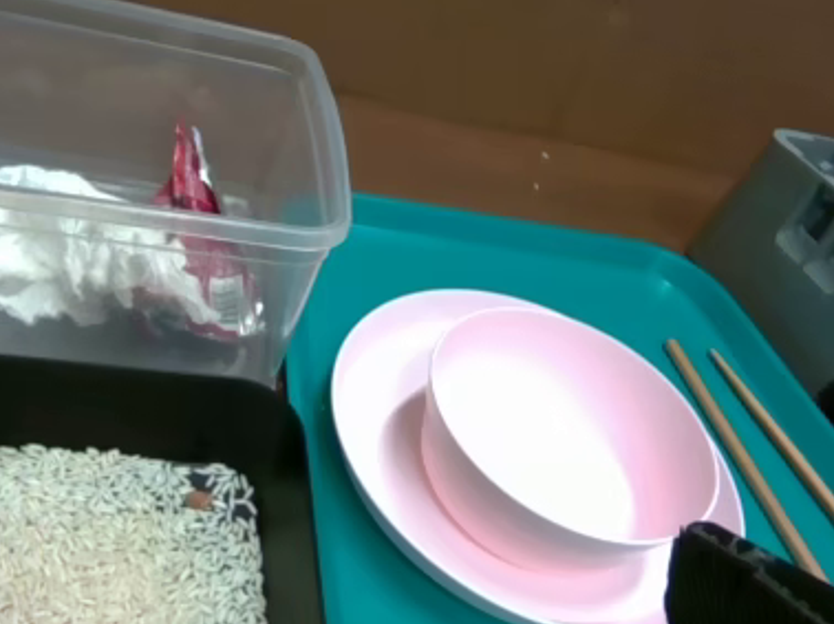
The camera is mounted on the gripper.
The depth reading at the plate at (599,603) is 272 mm.
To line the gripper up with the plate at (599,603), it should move 104 mm to the right and 153 mm down.
